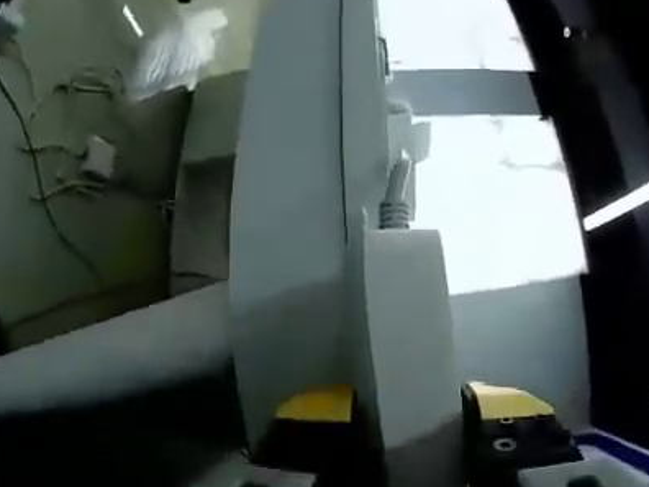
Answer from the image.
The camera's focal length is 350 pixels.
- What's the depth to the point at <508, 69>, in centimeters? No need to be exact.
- 300 cm.
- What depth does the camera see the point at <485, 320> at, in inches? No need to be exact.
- 99 in.
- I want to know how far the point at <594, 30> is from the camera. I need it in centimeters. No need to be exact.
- 183 cm.
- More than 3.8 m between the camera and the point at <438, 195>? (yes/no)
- No.
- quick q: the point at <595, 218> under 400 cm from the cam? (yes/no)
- Yes.
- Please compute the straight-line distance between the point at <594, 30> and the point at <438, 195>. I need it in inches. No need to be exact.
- 84 in.
